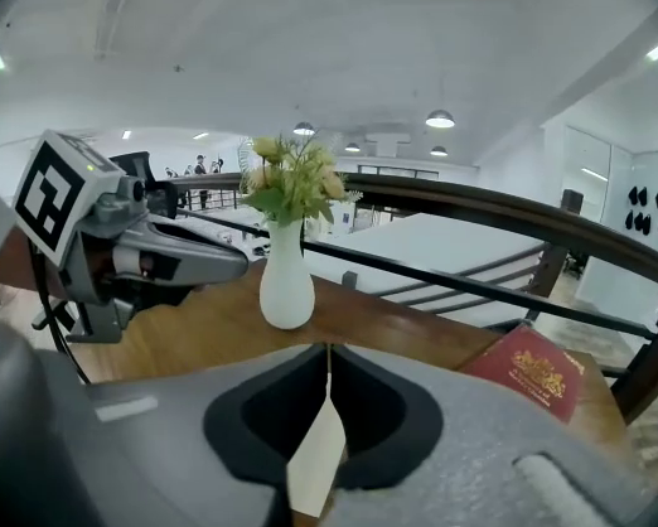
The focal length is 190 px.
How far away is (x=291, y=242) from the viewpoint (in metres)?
0.291

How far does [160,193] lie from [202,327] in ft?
2.301

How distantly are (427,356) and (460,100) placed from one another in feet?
16.090

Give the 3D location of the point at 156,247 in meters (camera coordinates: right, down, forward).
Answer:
(-0.118, -0.009, 0.104)

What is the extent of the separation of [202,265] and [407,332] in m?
0.362

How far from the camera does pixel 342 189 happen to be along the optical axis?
0.273m

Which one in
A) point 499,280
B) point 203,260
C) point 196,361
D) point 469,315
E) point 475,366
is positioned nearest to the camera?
point 203,260

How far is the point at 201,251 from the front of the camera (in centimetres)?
13.0

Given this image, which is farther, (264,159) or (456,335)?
(456,335)

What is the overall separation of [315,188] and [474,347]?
40.7 cm

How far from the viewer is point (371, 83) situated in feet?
9.410

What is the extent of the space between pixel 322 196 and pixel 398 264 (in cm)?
33.0

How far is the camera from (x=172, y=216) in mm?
666

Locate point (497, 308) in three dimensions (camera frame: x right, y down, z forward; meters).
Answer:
(1.696, 0.475, 1.531)

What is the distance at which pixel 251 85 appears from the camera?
2.682 meters

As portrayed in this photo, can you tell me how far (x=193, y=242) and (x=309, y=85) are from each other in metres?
4.597

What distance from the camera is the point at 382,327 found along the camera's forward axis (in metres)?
0.364

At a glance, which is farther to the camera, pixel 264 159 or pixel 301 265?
pixel 301 265

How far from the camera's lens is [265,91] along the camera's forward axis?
2934 millimetres

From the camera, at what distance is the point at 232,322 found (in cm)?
35.0

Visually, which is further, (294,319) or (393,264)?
(393,264)

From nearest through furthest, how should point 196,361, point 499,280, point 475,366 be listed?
point 475,366 < point 196,361 < point 499,280

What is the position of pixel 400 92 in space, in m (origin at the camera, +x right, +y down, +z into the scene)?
(1.505, -3.569, 2.972)
